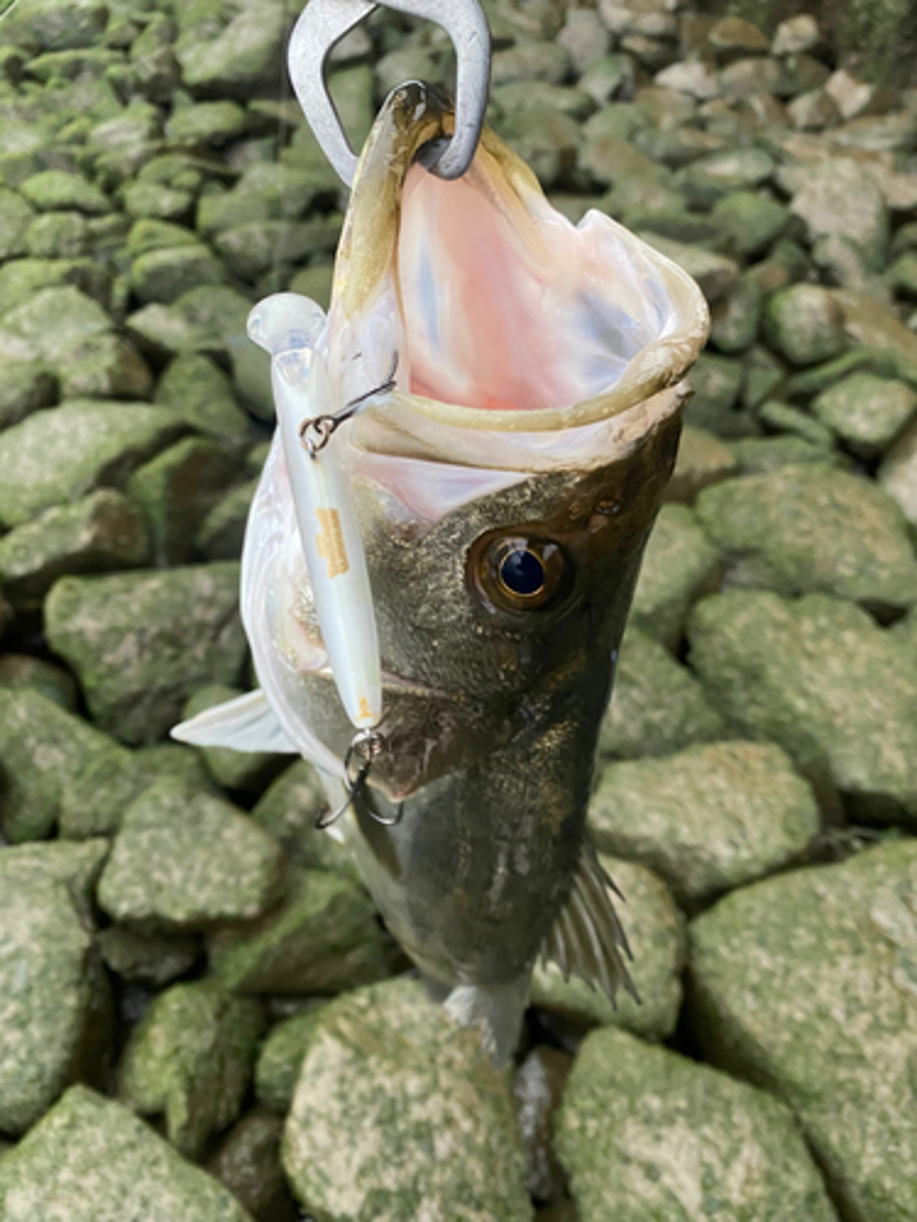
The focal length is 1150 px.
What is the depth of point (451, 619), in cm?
25.8
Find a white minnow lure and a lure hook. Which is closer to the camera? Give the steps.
White minnow lure: at (324, 499), depth ~ 23.6 cm
Lure hook: at (360, 780), depth ~ 27.0 cm
Depths: 23.6 < 27.0
Closer to the camera: white minnow lure
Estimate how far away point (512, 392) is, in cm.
24.6
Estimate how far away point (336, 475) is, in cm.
23.7
